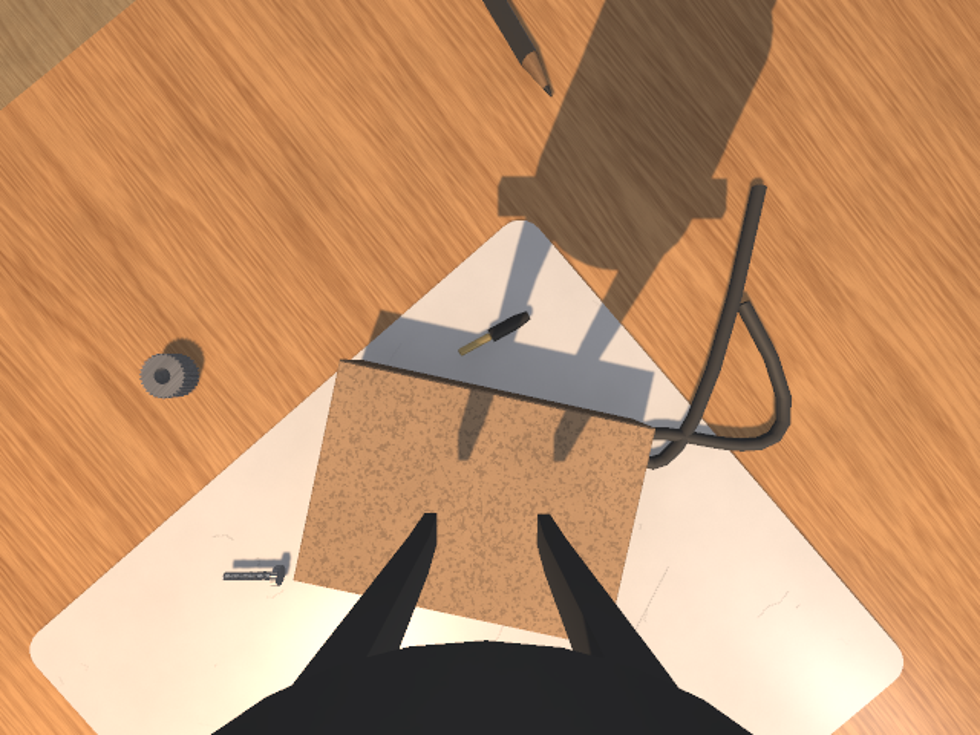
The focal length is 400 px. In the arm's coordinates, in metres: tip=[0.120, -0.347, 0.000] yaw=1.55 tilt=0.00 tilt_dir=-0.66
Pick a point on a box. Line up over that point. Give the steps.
Box: pixel (473, 489)
Spot straight below the gripper: (487, 500)
Error right in the picture ≈ -0.006 m
Error up in the picture ≈ 0.005 m
Picture right, in the arm's axes = (cos(yaw), sin(yaw)) = (cos(1.55), sin(1.55)) = (0.021, 1.000)
Picture up, in the arm's axes = (-sin(yaw), cos(yaw)) = (-1.000, 0.021)
Move = error right × picture right + error up × picture up = -0.006 × (0.021, 1.000) + 0.005 × (-1.000, 0.021) = (-0.005, -0.006) m
Goal = tip + move = (0.120, -0.347) + (-0.005, -0.006) = (0.115, -0.353) m
Distance to move = √((-0.005)² + (-0.006)²) = 0.008 m
Lined up before moving (within 0.02 m)? 0.008 < 0.02, so yes
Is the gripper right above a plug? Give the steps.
Plug: pixel (498, 331)
Spot straight below the gripper: (487, 500)
Error right in the picture ≈ 0.004 m
Error up in the picture ≈ 0.075 m
Picture right, in the arm's axes = (cos(yaw), sin(yaw)) = (cos(1.55), sin(1.55)) = (0.021, 1.000)
Picture up, in the arm's axes = (-sin(yaw), cos(yaw)) = (-1.000, 0.021)
Move = error right × picture right + error up × picture up = 0.004 × (0.021, 1.000) + 0.075 × (-1.000, 0.021) = (-0.075, 0.006) m
Goal = tip + move = (0.120, -0.347) + (-0.075, 0.006) = (0.045, -0.341) m
Distance to move = √((-0.075)² + 0.006²) = 0.075 m
Lined up (within 0.02 m)? 0.075 ≥ 0.02, so no
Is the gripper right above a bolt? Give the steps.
Bolt: pixel (273, 574)
Spot straight below the gripper: (487, 500)
Error right in the picture ≈ -0.105 m
Error up in the picture ≈ -0.046 m
Picture right, in the arm's axes = (cos(yaw), sin(yaw)) = (cos(1.55), sin(1.55)) = (0.021, 1.000)
Picture up, in the arm's axes = (-sin(yaw), cos(yaw)) = (-1.000, 0.021)
Move = error right × picture right + error up × picture up = -0.105 × (0.021, 1.000) + (-0.046) × (-1.000, 0.021) = (0.044, -0.106) m
Goal = tip + move = (0.120, -0.347) + (0.044, -0.106) = (0.164, -0.453) m
Distance to move = √(0.044² + (-0.106)²) = 0.115 m
Lined up (within 0.02 m)? 0.115 ≥ 0.02, so no
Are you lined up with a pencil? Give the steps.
Pencil: pixel (518, 40)
Spot straight below the gripper: (487, 500)
Error right in the picture ≈ 0.012 m
Error up in the picture ≈ 0.216 m
Picture right, in the arm's axes = (cos(yaw), sin(yaw)) = (cos(1.55), sin(1.55)) = (0.021, 1.000)
Picture up, in the arm's axes = (-sin(yaw), cos(yaw)) = (-1.000, 0.021)
Move = error right × picture right + error up × picture up = 0.012 × (0.021, 1.000) + 0.216 × (-1.000, 0.021) = (-0.216, 0.017) m
Goal = tip + move = (0.120, -0.347) + (-0.216, 0.017) = (-0.096, -0.330) m
Distance to move = √((-0.216)² + 0.017²) = 0.217 m
Lined up (within 0.02 m)? 0.217 ≥ 0.02, so no
